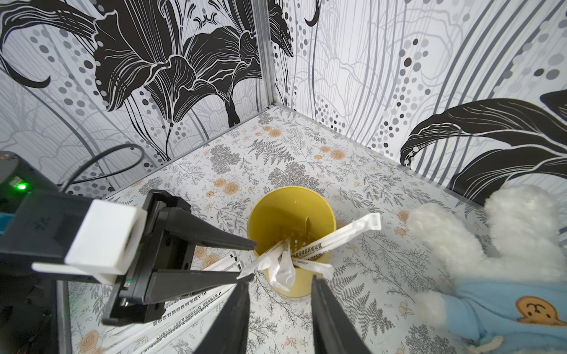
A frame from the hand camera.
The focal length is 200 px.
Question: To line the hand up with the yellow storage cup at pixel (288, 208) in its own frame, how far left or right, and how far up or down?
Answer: 0.4 in to the right; 3.9 in down

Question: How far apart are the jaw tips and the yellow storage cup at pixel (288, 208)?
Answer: 9.0 in

